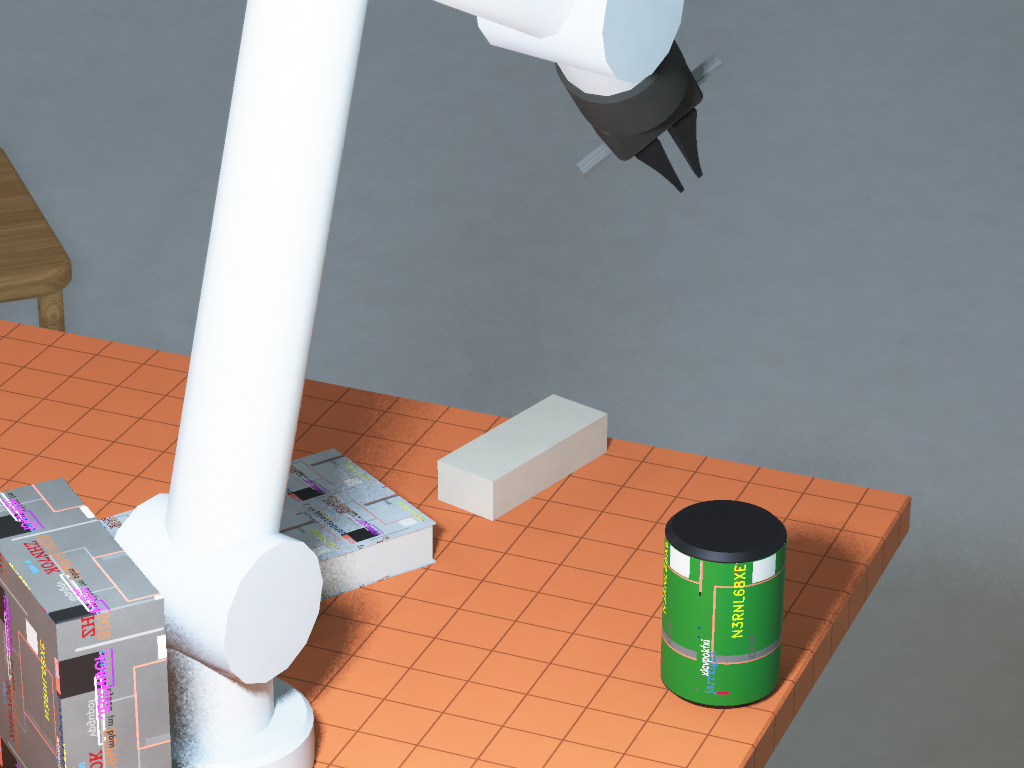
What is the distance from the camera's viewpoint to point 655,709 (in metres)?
1.99

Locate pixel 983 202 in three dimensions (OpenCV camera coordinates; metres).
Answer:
(0.714, -0.275, 4.927)

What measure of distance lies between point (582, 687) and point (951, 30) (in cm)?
373.0

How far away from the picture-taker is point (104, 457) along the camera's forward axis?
89.79 inches

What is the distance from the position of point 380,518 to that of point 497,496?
96 mm

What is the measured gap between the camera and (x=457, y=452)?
7.306ft

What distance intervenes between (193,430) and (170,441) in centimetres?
47.2

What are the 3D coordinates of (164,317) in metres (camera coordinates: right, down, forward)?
(-0.485, -0.093, 4.542)

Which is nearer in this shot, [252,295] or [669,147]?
[252,295]

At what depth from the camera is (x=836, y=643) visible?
2.11 meters

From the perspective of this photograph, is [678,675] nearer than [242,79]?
No

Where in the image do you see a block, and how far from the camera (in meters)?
(522, 457), 2.221 meters

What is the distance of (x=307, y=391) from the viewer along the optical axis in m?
2.38

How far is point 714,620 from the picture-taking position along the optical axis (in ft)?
6.44

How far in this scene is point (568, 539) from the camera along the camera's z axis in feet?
7.16

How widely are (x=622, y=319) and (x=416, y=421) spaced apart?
2.23 meters

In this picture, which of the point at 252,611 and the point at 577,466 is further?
the point at 577,466

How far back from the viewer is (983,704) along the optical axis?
144.03 inches
